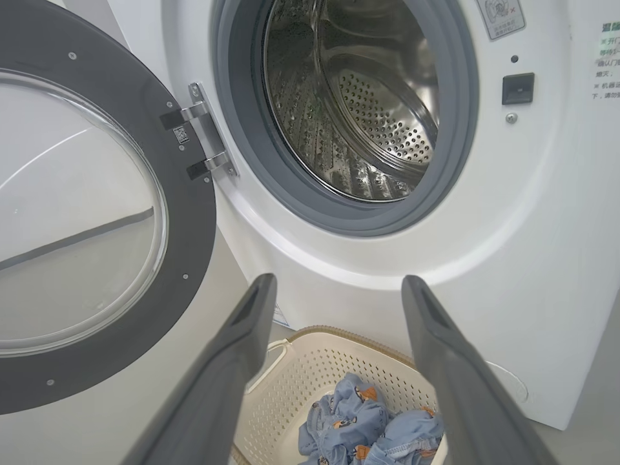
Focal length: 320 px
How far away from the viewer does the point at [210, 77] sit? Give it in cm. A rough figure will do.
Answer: 45cm
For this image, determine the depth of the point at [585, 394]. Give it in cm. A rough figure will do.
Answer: 43cm
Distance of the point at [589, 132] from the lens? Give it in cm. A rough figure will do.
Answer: 22cm
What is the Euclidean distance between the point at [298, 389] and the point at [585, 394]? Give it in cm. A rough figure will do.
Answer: 46cm
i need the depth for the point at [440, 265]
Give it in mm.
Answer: 377mm
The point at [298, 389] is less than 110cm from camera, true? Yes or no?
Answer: yes
